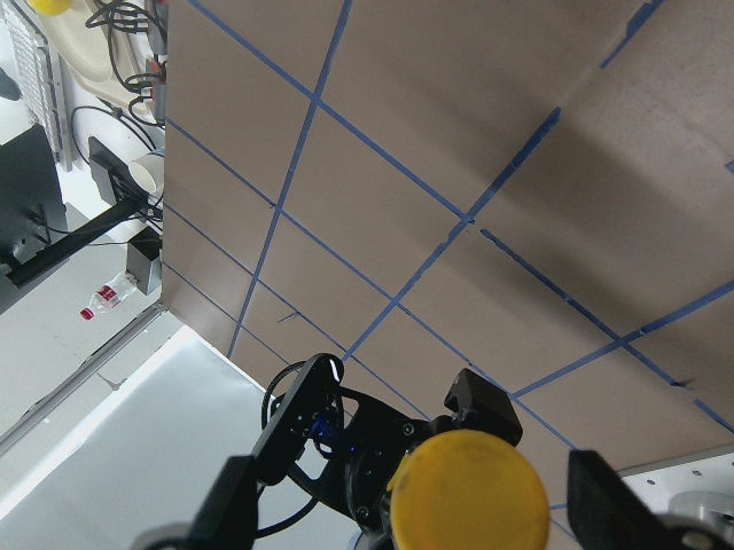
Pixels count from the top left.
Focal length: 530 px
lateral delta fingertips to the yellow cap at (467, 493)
Around 13 mm right.
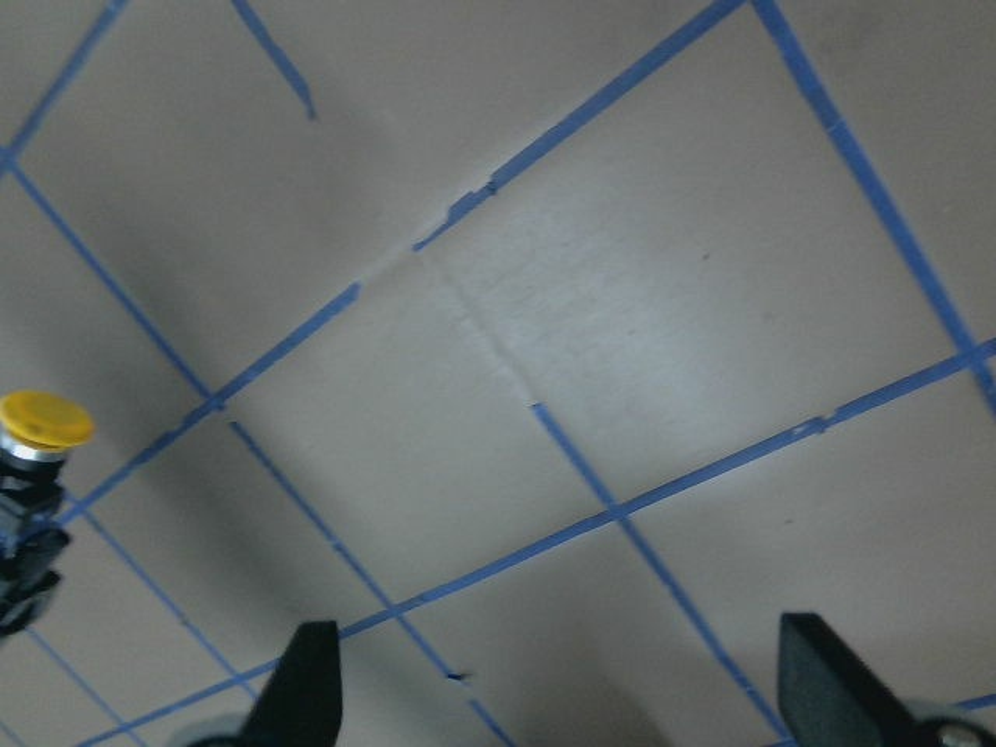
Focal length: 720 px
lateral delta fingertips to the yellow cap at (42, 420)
Around 305 mm left.
